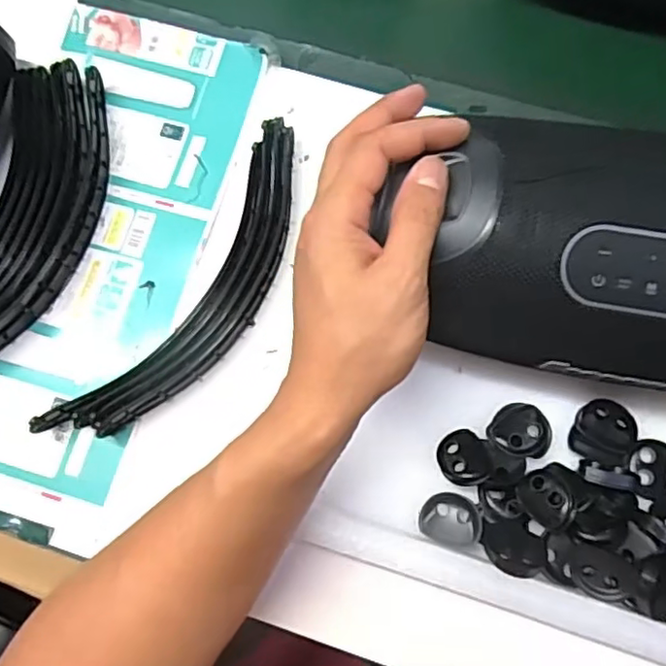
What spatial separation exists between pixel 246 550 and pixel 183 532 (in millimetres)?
32

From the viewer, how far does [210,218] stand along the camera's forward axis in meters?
0.447

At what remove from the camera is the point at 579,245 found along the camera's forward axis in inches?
11.33

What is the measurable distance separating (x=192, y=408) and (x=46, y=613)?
0.152m

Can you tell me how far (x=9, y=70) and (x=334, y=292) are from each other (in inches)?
12.72

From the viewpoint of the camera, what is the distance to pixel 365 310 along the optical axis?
270mm

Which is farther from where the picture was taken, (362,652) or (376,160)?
(362,652)

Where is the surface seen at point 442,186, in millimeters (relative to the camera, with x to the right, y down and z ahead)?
(51, -68, 290)

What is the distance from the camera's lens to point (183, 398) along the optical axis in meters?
0.424

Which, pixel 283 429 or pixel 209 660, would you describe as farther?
pixel 209 660

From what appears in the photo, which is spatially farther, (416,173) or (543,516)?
(543,516)

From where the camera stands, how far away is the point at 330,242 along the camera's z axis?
0.278 meters

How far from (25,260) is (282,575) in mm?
266

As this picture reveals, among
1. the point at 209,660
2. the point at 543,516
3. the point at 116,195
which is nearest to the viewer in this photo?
the point at 209,660

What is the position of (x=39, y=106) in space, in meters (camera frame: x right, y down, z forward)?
(-0.206, -0.159, 0.439)

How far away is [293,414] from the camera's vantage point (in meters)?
0.285

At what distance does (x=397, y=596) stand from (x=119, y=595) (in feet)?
0.590

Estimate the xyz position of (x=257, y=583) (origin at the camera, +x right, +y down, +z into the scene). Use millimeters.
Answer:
(-39, 130, 325)

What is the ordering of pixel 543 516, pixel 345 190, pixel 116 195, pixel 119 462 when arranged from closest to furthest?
pixel 345 190 → pixel 543 516 → pixel 119 462 → pixel 116 195

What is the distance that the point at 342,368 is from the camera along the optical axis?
27.2 cm

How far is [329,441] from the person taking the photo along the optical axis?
279 millimetres

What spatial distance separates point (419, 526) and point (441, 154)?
215 millimetres

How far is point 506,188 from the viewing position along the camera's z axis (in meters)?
0.296
